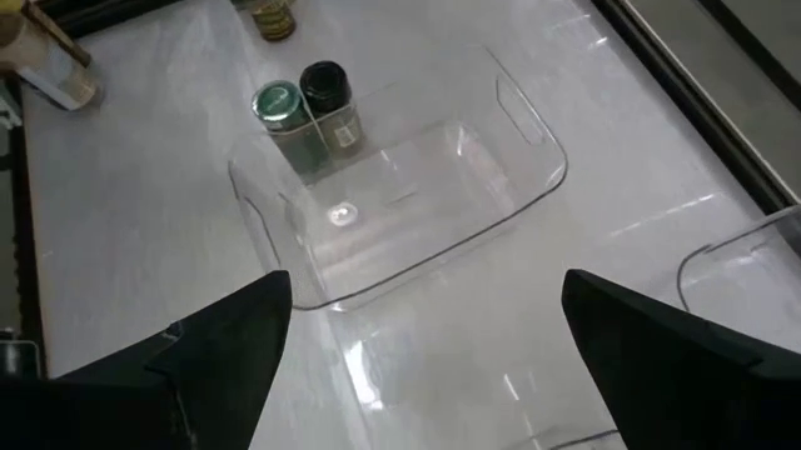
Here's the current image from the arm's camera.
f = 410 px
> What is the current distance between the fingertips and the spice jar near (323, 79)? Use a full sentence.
From the end effector fingertips to the spice jar near (323, 79) it is 31.2 centimeters.
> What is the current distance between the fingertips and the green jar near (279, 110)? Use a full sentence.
From the end effector fingertips to the green jar near (279, 110) it is 30.0 centimeters.
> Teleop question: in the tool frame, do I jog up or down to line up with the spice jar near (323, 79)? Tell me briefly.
You'd move up.
